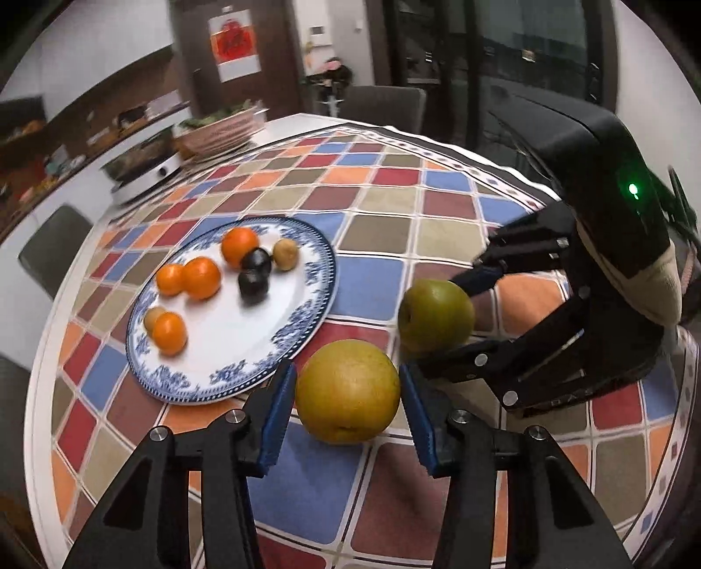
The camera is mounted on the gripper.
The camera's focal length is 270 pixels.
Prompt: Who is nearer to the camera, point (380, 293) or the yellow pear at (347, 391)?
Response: The yellow pear at (347, 391), I think.

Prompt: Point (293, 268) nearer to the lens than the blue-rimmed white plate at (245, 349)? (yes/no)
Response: no

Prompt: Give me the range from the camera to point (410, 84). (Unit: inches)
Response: I'd estimate 60 in.

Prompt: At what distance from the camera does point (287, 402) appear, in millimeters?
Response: Its depth is about 100 mm.

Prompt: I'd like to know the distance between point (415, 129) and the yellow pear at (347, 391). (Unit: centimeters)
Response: They're about 70 cm apart.

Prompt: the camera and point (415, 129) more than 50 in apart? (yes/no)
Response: no

